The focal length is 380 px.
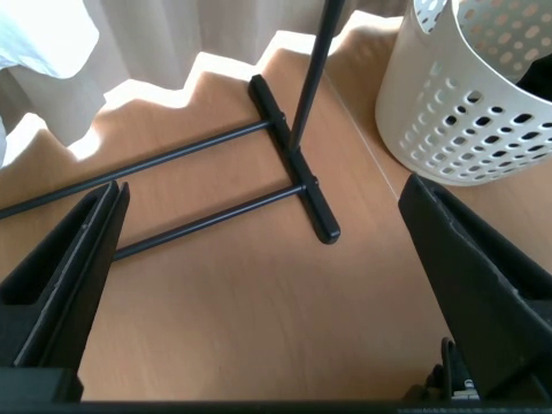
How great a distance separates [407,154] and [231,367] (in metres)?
0.527

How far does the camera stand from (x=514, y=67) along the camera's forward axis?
2.796 feet

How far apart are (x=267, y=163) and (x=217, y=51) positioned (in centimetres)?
28.9

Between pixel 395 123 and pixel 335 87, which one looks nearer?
pixel 395 123

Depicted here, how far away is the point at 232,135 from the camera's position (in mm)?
811

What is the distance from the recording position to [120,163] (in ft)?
2.563

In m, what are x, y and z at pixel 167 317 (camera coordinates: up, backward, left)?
(-0.205, -0.680, 0.201)

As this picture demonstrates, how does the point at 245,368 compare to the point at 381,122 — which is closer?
the point at 245,368

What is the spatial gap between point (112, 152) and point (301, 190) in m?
0.417

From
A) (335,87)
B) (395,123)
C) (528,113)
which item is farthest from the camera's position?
(335,87)

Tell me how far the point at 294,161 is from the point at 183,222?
25.9cm

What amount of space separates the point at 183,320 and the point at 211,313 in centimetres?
5.2

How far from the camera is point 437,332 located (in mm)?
710

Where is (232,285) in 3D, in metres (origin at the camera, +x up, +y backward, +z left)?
(-0.148, -0.709, 0.082)

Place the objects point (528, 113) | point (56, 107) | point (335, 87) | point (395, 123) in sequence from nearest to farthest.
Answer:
point (528, 113)
point (56, 107)
point (395, 123)
point (335, 87)

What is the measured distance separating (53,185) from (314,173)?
55.3 centimetres

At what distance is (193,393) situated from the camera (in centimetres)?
63.4

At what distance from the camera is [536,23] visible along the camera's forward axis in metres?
0.790

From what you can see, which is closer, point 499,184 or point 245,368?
point 245,368

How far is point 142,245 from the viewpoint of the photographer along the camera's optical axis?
707mm

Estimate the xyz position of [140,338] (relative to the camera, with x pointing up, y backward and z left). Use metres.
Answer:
(-0.240, -0.665, 0.246)

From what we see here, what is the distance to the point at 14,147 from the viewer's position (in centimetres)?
76.4

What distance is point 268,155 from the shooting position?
0.817m
